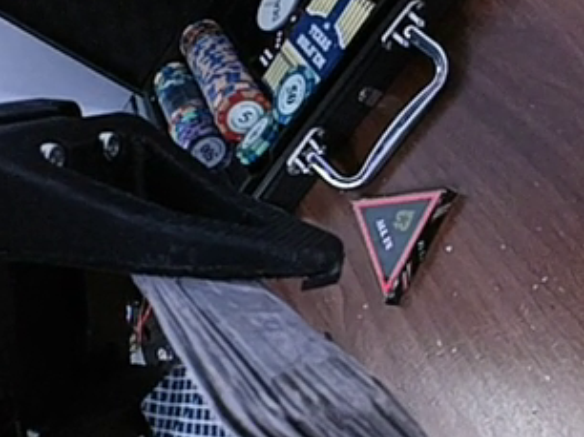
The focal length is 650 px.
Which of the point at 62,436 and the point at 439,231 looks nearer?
the point at 62,436

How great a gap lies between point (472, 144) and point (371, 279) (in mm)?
94

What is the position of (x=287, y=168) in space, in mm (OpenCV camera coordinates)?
(-3, -30, 394)

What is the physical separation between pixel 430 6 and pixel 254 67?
156mm

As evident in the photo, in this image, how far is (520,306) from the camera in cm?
28.4

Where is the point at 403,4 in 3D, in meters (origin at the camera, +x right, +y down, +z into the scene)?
(0.061, -0.120, 0.345)

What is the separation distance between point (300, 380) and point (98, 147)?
95 millimetres

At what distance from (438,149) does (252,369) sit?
282mm

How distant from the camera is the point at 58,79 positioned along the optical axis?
617 mm

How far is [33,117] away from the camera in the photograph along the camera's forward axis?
6.26 inches

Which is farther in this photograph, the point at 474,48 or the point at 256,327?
the point at 474,48

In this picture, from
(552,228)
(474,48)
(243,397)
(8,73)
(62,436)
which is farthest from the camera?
(8,73)

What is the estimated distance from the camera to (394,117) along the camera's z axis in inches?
14.68

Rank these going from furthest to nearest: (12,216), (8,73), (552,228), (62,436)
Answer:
(8,73) > (552,228) > (62,436) > (12,216)

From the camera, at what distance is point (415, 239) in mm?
331

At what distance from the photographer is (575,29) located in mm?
293

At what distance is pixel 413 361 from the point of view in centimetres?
32.3

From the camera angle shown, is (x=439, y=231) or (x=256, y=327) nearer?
(x=256, y=327)

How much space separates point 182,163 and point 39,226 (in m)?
0.05

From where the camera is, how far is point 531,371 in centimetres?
27.2

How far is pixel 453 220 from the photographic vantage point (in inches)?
12.83

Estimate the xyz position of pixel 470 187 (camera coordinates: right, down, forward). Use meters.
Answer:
(0.091, -0.015, 0.322)

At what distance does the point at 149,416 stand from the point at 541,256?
0.652 feet
